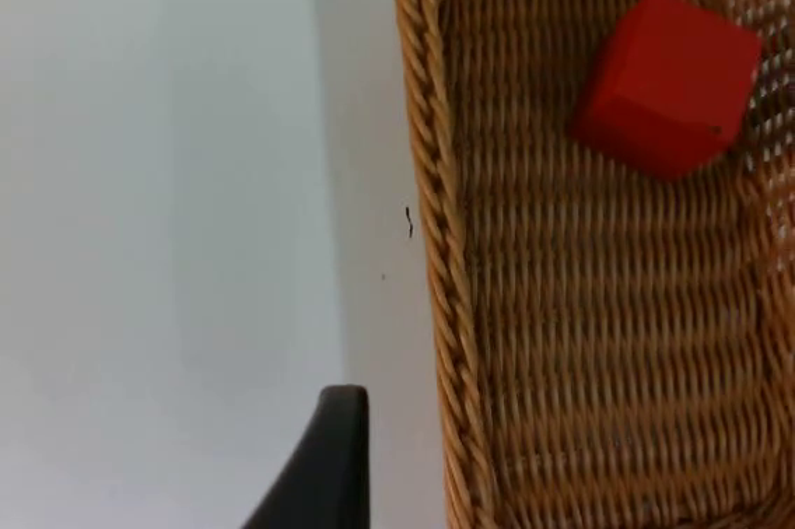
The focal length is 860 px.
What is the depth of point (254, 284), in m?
0.359
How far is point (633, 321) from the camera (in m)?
0.367
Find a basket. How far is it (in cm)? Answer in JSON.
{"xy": [613, 305], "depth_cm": 36.6}
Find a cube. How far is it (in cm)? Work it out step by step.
Position in the image: (662, 102)
Edges: (635, 166), (706, 11)
Span in the image = √((706 − 635)² + (166 − 11)²) = 170 px
True span ≈ 6.9 cm
Depth = focal length × true span ÷ span in the image = 860 × 6.9 ÷ 170 = 34.9 cm
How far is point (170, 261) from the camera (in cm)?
35.8
